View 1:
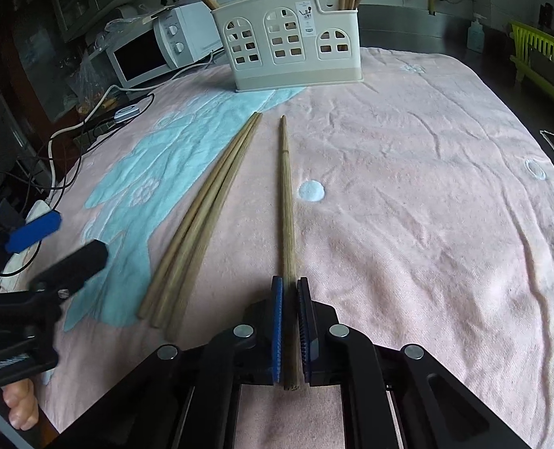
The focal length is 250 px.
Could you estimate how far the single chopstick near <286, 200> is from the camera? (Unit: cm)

I'd say 16.9 centimeters.

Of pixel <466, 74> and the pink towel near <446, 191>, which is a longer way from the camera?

I think pixel <466, 74>.

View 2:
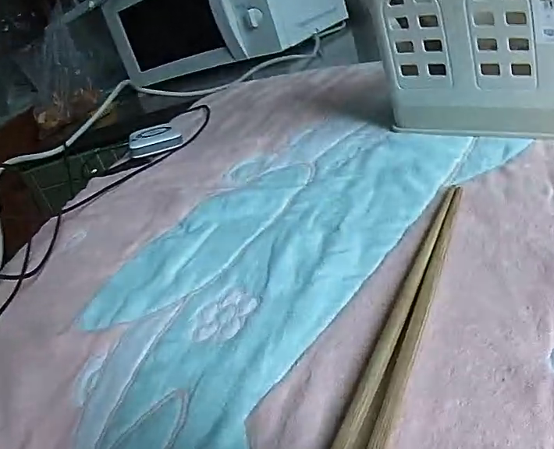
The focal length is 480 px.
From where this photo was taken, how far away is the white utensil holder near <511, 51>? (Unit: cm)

I'd say 29.4 centimeters.

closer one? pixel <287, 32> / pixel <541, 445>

Pixel <541, 445>, by the look of it.

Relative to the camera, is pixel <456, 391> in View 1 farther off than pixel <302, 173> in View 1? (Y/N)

N

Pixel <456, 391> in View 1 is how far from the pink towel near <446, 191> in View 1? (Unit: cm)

They're about 14.4 centimeters apart.

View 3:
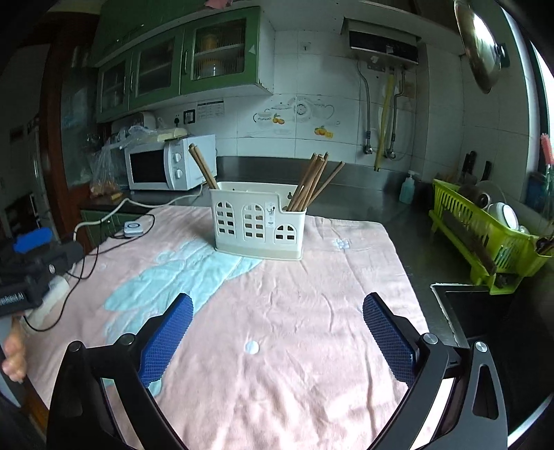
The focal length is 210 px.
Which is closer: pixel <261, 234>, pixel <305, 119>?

Pixel <261, 234>.

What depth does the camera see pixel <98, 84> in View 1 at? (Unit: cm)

About 81.8 centimeters from the camera.

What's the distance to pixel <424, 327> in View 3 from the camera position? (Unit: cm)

The camera is 27.1 centimeters from pixel <424, 327> in View 3.

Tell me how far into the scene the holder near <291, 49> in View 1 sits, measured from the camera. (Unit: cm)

Around 26.4 centimeters.

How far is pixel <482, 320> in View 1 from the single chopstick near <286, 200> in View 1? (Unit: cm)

Around 14.7 centimeters.

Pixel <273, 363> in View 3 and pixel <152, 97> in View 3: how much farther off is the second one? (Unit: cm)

About 51.9 centimeters further away.

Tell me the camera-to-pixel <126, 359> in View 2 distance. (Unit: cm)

25.2 centimeters from the camera.

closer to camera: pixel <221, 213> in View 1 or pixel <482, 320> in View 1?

Should be pixel <482, 320> in View 1.

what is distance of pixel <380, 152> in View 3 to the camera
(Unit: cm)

97.4 centimeters from the camera.

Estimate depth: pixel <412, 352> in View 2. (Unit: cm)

It's 18.5 centimeters away.

